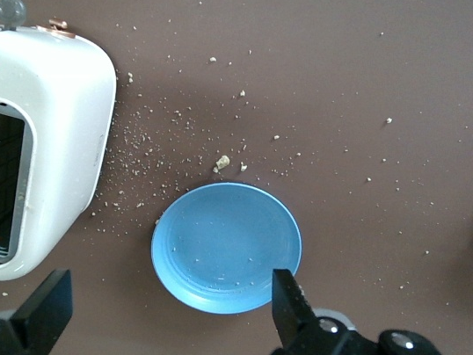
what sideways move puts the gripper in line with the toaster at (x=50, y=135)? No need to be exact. left: 0.10 m
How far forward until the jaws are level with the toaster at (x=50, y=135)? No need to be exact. 0.11 m
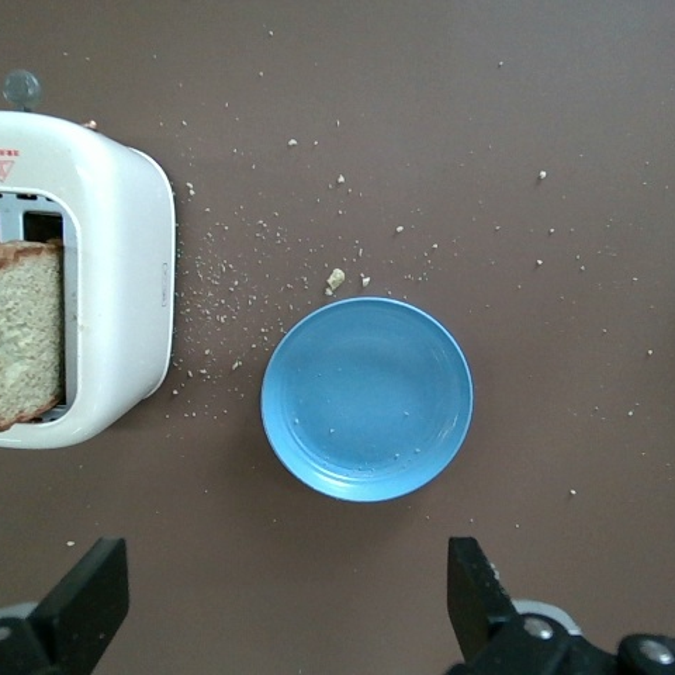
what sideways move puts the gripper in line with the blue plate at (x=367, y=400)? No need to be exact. right: 0.05 m
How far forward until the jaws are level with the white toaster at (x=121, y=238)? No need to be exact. 0.21 m
